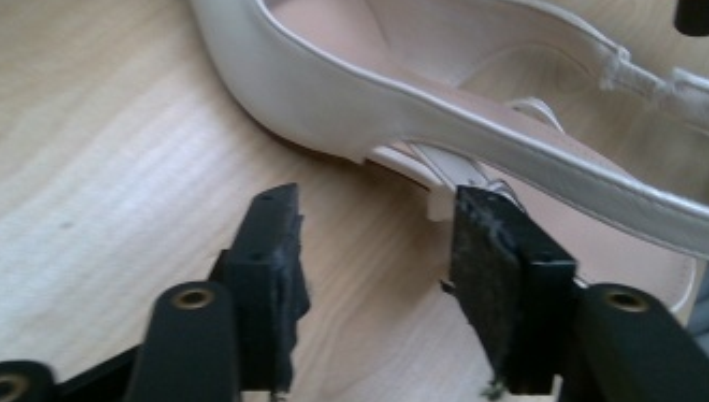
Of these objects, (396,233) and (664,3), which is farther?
(664,3)

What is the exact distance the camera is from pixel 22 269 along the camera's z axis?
0.414 feet

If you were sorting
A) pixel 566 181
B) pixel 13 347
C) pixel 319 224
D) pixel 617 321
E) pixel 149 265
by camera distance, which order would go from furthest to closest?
1. pixel 319 224
2. pixel 149 265
3. pixel 13 347
4. pixel 566 181
5. pixel 617 321

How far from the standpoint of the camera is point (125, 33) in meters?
0.163

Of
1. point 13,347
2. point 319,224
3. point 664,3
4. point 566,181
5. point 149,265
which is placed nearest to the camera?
point 566,181

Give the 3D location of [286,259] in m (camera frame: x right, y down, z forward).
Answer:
(-0.012, 0.010, 0.081)

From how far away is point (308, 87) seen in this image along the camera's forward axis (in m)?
0.144

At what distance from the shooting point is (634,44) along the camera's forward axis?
1.016 ft

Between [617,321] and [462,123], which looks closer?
[617,321]

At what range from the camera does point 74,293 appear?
130 mm

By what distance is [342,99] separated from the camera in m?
0.137

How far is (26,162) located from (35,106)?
0.063 feet

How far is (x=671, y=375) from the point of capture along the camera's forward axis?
5.7 centimetres

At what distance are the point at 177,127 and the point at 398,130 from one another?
8.0 cm

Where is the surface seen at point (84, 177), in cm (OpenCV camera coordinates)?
(-8.4, -0.7, 14.1)

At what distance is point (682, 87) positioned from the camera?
0.380 feet

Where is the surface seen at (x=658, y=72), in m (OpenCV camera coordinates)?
(0.194, -0.082, 0.310)

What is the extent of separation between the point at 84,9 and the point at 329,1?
0.092m

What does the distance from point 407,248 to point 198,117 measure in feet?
0.303

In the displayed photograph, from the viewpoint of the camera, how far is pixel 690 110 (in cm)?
11.8

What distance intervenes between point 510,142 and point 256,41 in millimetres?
92

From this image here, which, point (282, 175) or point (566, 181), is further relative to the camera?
point (282, 175)

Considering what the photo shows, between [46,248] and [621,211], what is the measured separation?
0.490 ft
